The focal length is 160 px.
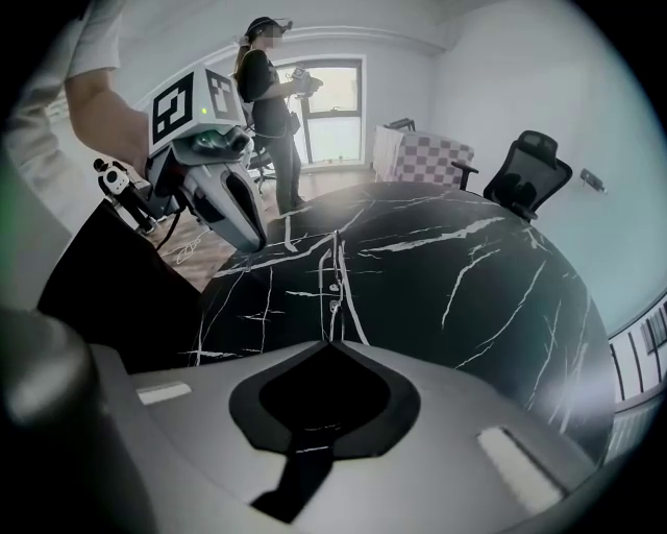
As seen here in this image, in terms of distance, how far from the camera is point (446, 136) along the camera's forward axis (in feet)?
4.871

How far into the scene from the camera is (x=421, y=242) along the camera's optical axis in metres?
0.217

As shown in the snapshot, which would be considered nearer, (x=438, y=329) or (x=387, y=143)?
(x=438, y=329)

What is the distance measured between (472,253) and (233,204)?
0.324m

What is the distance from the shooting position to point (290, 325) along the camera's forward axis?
151mm

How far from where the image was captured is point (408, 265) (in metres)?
0.190

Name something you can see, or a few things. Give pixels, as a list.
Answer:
- person [274,94]

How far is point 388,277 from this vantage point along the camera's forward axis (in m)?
0.181

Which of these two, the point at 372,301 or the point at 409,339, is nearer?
the point at 409,339

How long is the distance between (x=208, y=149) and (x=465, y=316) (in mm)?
316

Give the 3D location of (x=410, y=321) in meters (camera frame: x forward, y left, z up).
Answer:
(0.144, -0.080, -0.059)

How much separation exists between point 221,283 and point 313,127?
3.074 metres

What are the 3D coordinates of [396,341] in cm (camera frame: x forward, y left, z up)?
(13.3, -6.2, -7.4)

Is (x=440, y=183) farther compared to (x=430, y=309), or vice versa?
(x=440, y=183)

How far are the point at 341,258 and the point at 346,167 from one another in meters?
2.898

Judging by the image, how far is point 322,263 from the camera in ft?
0.669

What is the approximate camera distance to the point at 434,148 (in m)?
0.882

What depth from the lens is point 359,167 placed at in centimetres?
256.3
